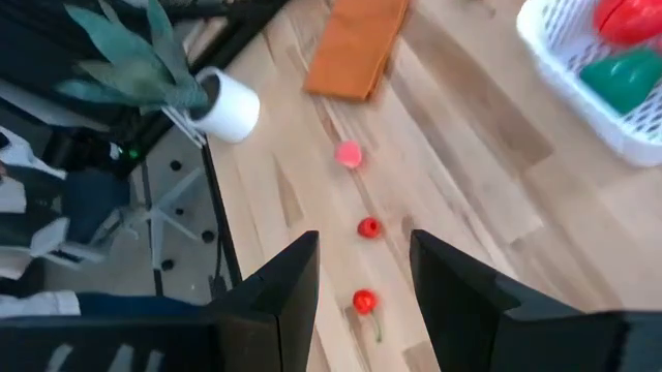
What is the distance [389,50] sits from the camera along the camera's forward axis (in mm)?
415

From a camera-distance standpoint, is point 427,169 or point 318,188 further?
point 318,188

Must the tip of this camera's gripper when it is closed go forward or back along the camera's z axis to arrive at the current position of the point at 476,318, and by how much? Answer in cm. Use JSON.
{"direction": "back", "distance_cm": 4.4}

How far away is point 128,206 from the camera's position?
4.961 feet

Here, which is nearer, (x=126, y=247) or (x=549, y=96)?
(x=549, y=96)

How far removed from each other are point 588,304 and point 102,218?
1714 millimetres

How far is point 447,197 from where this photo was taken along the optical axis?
34.1 centimetres

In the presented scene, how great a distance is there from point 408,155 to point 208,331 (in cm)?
35.6

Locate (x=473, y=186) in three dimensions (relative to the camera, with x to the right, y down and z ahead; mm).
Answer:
(133, -1, 329)

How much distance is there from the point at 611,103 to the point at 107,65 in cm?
48.0

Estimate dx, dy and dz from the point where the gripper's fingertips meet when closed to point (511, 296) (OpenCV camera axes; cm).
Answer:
(2.2, 0.2, -4.6)

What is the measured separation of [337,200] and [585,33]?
0.966ft

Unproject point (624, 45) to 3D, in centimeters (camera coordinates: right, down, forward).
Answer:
(22.7, -11.3, 26.5)

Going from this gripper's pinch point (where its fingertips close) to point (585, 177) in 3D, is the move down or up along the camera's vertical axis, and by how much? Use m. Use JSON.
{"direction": "up", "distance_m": 0.027}

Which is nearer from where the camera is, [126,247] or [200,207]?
[200,207]

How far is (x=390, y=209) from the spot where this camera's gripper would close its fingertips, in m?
0.268

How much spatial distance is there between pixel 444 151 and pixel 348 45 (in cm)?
20.6

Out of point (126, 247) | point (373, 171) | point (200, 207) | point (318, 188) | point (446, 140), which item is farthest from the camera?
point (126, 247)

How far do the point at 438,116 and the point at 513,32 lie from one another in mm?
109

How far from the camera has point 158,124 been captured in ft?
2.261

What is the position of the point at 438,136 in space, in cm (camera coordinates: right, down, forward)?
(10.8, -5.4, 36.1)

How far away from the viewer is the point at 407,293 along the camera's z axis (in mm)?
342

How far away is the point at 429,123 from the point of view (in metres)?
0.369

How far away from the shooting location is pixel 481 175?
1.074ft

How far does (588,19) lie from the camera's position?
28.4 centimetres

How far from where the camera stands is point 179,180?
6.760 ft

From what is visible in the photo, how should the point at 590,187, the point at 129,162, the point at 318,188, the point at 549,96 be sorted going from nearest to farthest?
the point at 590,187 → the point at 549,96 → the point at 318,188 → the point at 129,162
